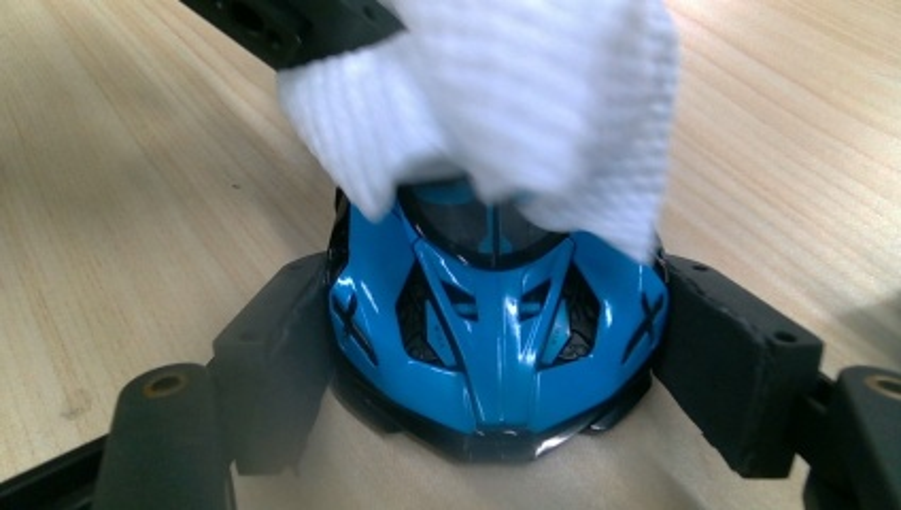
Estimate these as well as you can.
1. Width across the blue toy car at (498, 315), please. Round it. Reply in plain English.
The blue toy car at (498, 315): about 4 cm.
2. What is the length of the blue toy car at (498, 315) at its widest or tallest, whichever is longer? Round it. Reply in plain English.
Around 6 cm, longest side.
3. Please report the distance between the lens and the white wipe. Round it. Reply in plain English.
7 cm, roughly.
4. Estimate how far from the lens the blue toy car at (498, 315) is. Round it. Reply in plain English.
Depth: 8 cm.
